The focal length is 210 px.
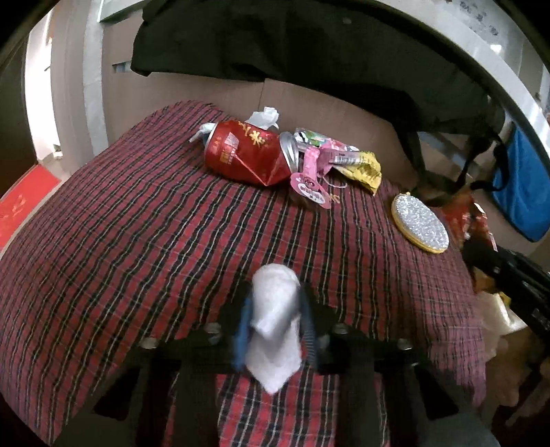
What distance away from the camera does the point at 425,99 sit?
19.9cm

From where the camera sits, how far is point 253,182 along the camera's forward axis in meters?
0.217

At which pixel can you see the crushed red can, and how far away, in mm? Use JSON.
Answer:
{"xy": [246, 151], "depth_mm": 205}

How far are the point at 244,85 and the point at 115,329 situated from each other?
0.379 metres

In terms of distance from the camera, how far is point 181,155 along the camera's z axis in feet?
0.789

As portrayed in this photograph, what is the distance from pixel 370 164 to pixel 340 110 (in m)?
0.116

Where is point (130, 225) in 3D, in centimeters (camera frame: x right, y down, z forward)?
(-13.1, -0.6, 15.8)

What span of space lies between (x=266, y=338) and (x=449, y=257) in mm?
293

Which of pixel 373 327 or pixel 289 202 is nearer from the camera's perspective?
pixel 373 327

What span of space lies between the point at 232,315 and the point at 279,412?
0.251 ft

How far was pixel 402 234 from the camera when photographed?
23.4cm

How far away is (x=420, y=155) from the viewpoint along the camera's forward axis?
0.270 meters

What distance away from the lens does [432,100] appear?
196 millimetres

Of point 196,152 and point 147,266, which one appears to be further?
point 196,152

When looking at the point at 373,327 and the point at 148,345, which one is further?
the point at 373,327

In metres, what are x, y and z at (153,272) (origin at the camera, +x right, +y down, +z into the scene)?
(-0.091, 0.030, 0.137)

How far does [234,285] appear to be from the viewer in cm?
14.6

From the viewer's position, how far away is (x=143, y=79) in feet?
1.025
